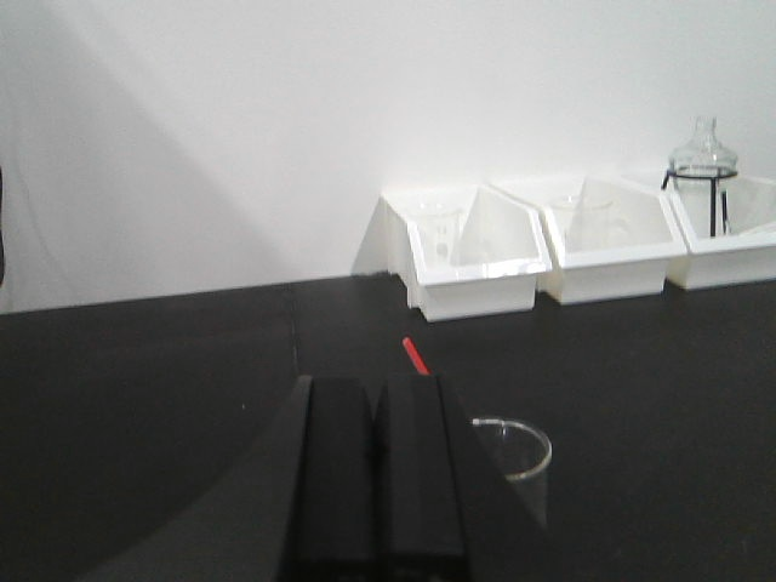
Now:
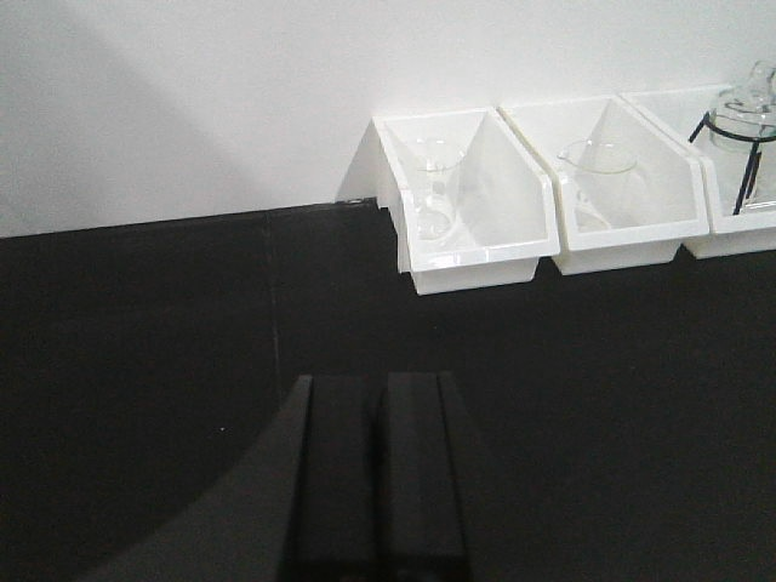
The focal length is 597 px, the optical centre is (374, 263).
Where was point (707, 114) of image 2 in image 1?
[669, 166]
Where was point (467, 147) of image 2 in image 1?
[466, 219]
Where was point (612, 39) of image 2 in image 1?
[579, 127]
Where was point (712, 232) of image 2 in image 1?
[690, 252]
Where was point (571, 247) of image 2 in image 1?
[562, 264]
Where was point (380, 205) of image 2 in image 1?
[390, 272]
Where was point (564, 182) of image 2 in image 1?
[549, 212]
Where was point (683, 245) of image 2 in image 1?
[669, 279]
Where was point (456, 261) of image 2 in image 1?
[459, 276]
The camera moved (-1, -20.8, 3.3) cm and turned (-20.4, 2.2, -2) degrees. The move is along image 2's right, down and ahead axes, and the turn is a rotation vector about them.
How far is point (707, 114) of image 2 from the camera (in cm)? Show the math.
Same point in image 1: (669, 166)
Lens distortion: small
With the camera's turn undone = (669, 166) rotated by (20.4, -2.2, 2) degrees = (684, -60)
Shift in y = -60 − 114 = -174 px
Pixels from centre = -60 − 263 = -323 px
Depth = (focal length × move down − pixels from centre × move ahead) / shift = (597 × (-20.8) − (-323) × 3.3) / (-174) = (-12417.6 − (-1065.9)) / (-174) = -11351.7 / (-174) = 65.2 cm
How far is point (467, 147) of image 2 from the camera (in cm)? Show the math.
Same point in image 1: (466, 219)
Lens distortion: small
With the camera's turn undone = (466, 219) rotated by (20.4, -2.2, 2) degrees = (456, -6)
Shift in y = -6 − 147 = -153 px
Pixels from centre = -6 − 263 = -269 px
Depth = (focal length × move down − pixels from centre × move ahead) / shift = (597 × (-20.8) − (-269) × 3.3) / (-153) = (-12417.6 − (-887.7)) / (-153) = -11529.9 / (-153) = 75.4 cm
